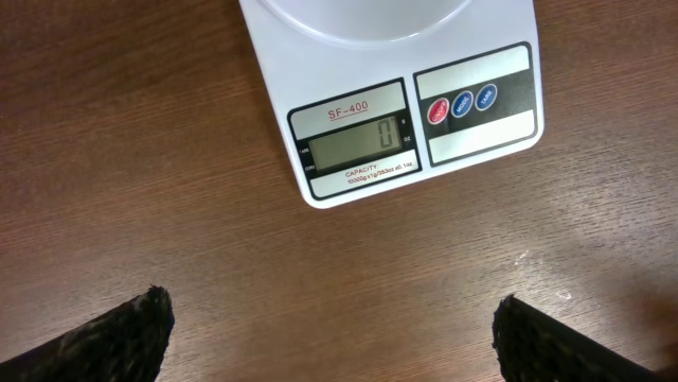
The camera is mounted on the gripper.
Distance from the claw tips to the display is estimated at 12.4 centimeters.
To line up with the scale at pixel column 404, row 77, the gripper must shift right.
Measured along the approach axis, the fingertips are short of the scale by 12.8 centimeters.
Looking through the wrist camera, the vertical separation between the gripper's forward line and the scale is 4.5 centimeters up.
